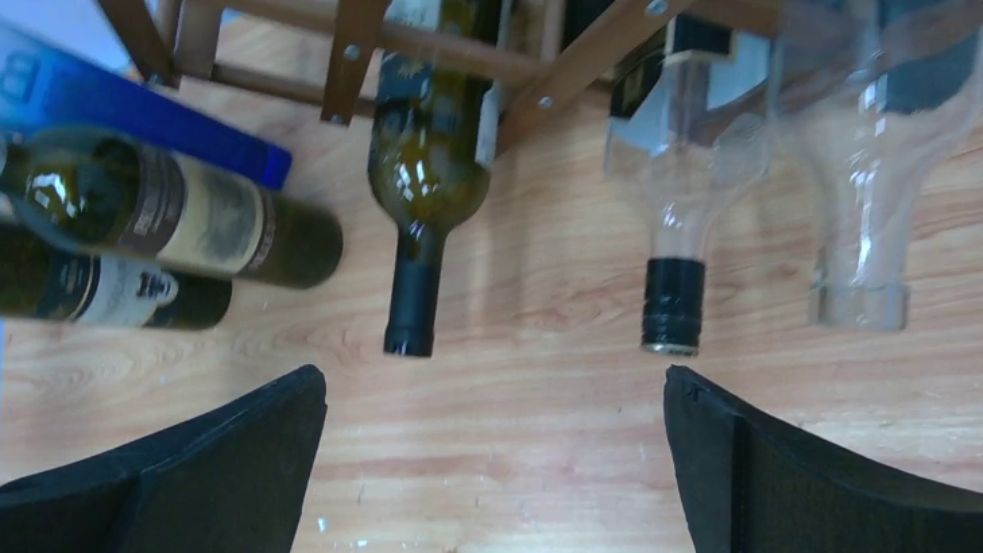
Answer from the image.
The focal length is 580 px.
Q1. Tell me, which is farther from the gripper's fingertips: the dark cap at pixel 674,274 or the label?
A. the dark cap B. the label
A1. B. the label

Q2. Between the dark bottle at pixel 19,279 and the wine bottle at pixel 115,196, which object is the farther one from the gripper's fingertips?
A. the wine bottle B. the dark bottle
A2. B. the dark bottle

